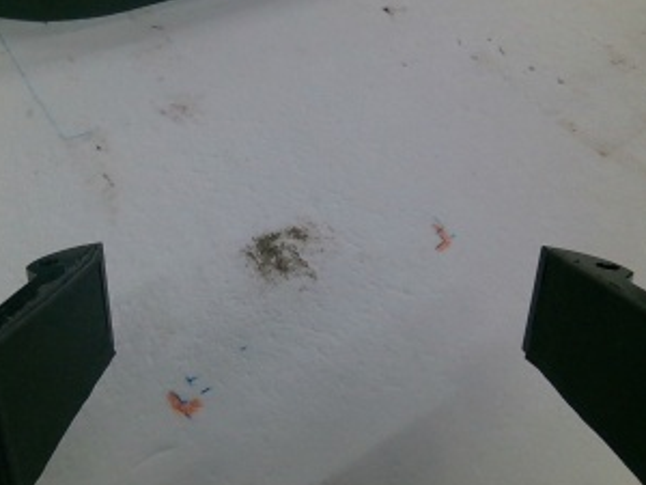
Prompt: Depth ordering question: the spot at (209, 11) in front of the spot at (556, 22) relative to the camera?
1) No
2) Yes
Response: 2)

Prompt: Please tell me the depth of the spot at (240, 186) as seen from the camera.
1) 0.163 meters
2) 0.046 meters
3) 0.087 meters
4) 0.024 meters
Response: 1)

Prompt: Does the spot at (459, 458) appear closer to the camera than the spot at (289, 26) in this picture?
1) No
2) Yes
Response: 2)

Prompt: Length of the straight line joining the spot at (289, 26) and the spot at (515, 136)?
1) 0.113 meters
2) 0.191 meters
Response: 1)

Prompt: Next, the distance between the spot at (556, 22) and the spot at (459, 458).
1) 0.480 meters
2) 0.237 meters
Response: 2)

